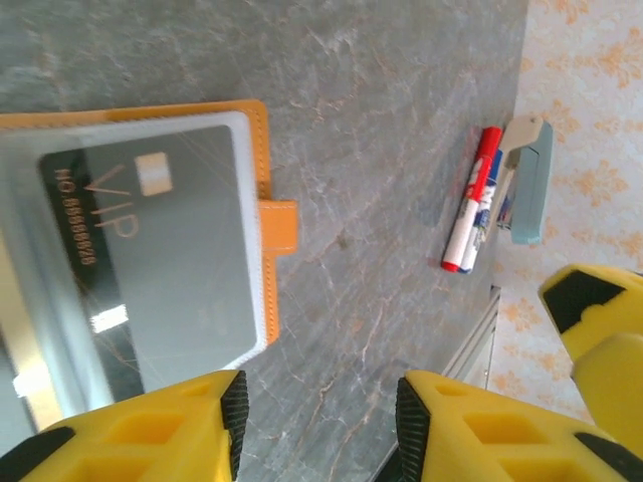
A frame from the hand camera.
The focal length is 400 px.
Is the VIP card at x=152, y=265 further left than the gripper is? Yes.
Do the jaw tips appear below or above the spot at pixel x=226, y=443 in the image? Above.
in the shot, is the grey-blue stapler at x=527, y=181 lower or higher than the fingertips Higher.
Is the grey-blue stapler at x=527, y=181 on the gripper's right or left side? Right.
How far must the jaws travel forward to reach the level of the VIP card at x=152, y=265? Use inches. 1.2in.
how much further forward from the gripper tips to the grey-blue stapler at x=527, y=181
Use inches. 12.7in.
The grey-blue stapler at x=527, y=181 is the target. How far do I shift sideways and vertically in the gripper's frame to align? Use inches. 8.3in right, then 1.8in down.
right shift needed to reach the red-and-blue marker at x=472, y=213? Yes.
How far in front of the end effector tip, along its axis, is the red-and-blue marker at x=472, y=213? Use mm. 269mm.
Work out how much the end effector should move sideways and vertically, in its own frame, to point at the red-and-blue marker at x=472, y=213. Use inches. 5.4in right, then 2.4in down.
